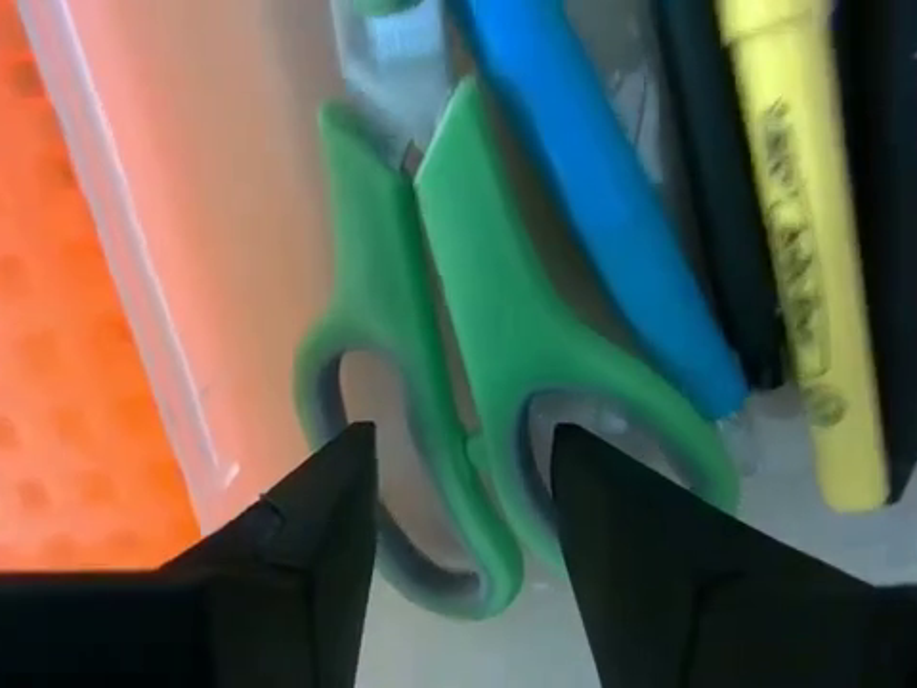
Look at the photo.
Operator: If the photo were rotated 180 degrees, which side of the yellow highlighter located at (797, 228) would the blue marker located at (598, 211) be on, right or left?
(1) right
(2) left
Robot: 1
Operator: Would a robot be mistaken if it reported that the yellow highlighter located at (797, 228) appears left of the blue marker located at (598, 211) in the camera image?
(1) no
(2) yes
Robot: 2
